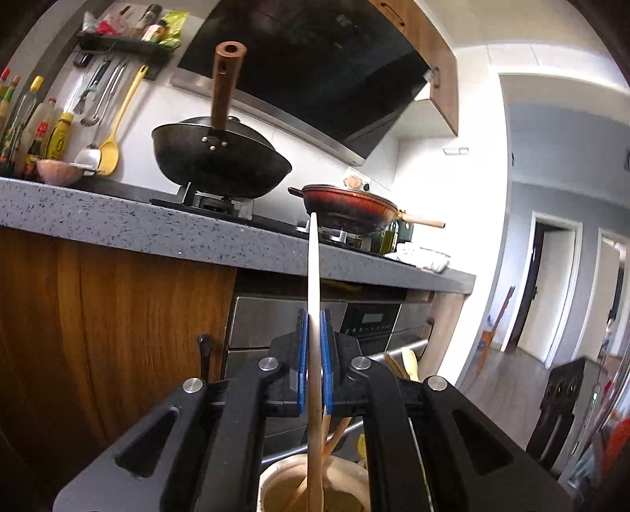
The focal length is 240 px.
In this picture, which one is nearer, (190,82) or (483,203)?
(190,82)

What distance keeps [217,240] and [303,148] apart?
2.681 ft

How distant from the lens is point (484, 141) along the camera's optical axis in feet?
2.856

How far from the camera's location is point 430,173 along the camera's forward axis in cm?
112.1

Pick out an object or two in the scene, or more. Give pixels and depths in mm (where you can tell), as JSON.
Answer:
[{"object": "thin pale wooden stick", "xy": [314, 275], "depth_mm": 150}, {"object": "beige utensil crock", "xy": [275, 484]}]

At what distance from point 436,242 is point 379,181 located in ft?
1.463

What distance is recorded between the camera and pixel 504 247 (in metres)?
0.900

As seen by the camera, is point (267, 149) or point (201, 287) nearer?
point (201, 287)

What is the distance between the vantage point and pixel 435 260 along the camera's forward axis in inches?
35.46

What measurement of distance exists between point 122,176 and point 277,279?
624 mm

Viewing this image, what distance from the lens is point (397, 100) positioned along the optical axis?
2.756 feet

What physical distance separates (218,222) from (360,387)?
0.644ft

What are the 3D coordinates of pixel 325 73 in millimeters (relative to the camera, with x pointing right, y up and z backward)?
(48, 670, -692)

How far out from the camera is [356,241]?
75.8 centimetres

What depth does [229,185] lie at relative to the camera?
0.460 meters

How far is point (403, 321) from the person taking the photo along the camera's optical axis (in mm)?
555

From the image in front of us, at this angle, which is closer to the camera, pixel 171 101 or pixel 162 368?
pixel 162 368

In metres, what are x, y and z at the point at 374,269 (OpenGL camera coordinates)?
(0.101, -0.018, -0.383)
